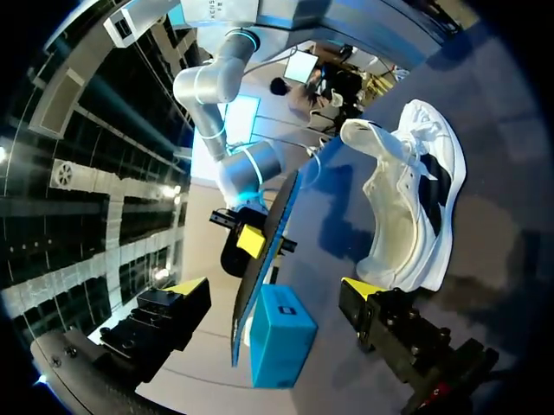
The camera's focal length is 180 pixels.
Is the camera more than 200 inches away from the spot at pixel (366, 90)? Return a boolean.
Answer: False
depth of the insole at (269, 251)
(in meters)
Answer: About 0.144 meters.
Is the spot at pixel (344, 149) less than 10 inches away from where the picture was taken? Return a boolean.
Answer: False
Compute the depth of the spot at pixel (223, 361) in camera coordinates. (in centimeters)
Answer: Its depth is about 160.3 centimeters.
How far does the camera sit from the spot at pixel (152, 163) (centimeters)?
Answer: Around 473.6 centimeters.
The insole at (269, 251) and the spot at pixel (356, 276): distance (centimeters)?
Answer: approx 30.1 centimeters
